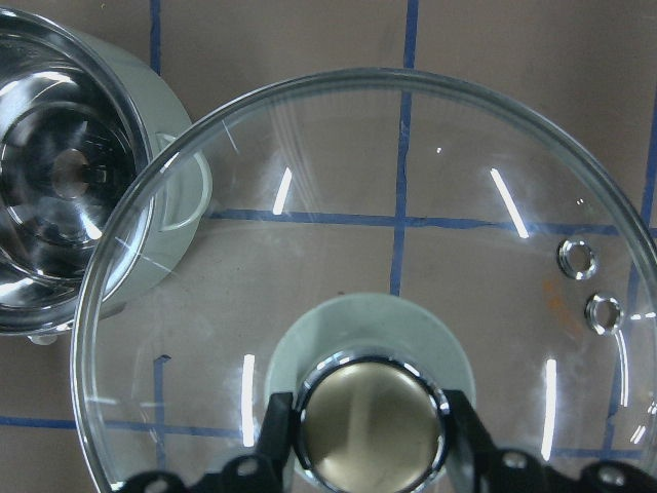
- point (109, 47) depth from viewpoint: 378 millimetres
- point (258, 341) depth estimate: 496 millimetres
- depth reading for point (69, 451): 526 millimetres
- depth at point (59, 189): 437 millimetres
- est. distance point (69, 451) to point (258, 341): 252 millimetres
- additional distance point (417, 259) beyond point (338, 426): 341 millimetres
